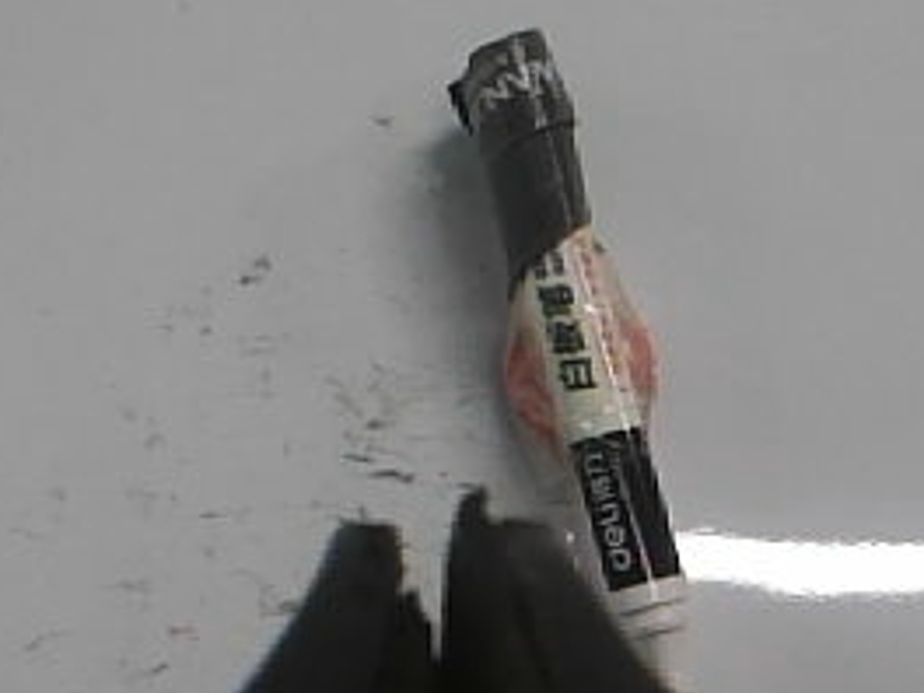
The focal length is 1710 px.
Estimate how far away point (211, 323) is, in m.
0.347
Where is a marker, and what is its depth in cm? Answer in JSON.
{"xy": [579, 348], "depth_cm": 31.9}
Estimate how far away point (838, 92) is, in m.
0.357
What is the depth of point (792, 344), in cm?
34.6
